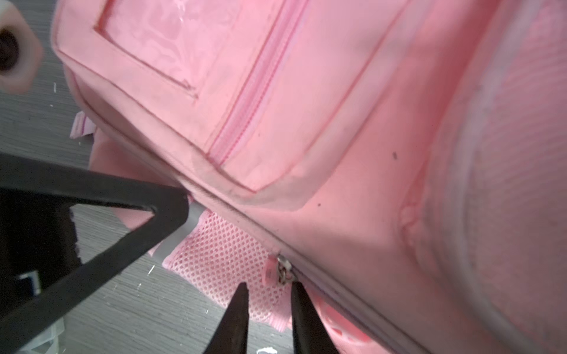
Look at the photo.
Give the depth of the point at (125, 263) relative to the camera. No need to be exact. Spell it out. Answer: eight centimetres
Quick one: depth of the point at (205, 152)? No need to be exact. Spell it out. Answer: eight centimetres
the point at (138, 57) further than 20 centimetres from cam
(Y/N) Answer: N
What's the depth to the point at (132, 99)? No need to be exact. Spell it out. Answer: nine centimetres
How far away from the viewer does the point at (257, 175) sit? No need to be exact. Spell it out. Answer: eight centimetres
Where along the depth axis is the point at (258, 311), counting from the camera? No need to be exact. Spell it out. Answer: seven centimetres
Please determine how far apart the point at (257, 175) and the point at (129, 93) are. No need to be exact. Spell it out. Answer: seven centimetres
Tell me how far into the scene the point at (129, 93) sits, measured from the camera. No need to be exact. Spell it out. Answer: nine centimetres
